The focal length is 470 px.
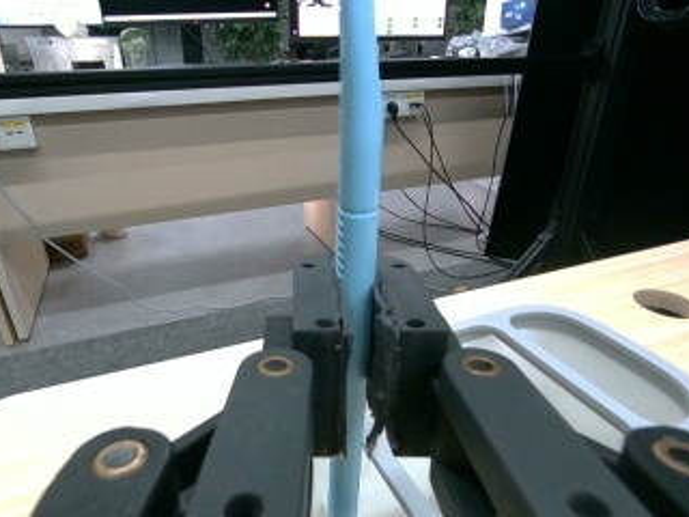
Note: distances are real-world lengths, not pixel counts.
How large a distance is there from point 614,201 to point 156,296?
1.506 metres

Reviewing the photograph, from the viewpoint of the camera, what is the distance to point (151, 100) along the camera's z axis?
122.7 centimetres

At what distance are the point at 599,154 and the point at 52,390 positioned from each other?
1404 millimetres

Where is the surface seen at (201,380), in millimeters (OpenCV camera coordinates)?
(-103, 87, 328)

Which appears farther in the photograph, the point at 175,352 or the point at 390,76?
the point at 175,352

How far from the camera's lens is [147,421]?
0.945ft

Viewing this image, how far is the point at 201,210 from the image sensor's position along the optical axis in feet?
4.756

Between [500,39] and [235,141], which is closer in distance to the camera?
[235,141]

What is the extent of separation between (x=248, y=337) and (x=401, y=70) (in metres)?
0.895

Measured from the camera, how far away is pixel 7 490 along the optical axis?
0.782 feet

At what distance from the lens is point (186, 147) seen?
1340 mm

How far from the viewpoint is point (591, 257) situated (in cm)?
144.7

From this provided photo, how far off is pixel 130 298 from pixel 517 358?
5.553 ft

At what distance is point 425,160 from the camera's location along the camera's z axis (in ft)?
5.593

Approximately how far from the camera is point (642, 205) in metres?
1.303

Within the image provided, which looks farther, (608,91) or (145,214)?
(145,214)

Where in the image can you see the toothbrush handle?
(356, 216)

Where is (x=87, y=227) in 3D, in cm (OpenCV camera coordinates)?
(-75.7, -9.2, 132.0)
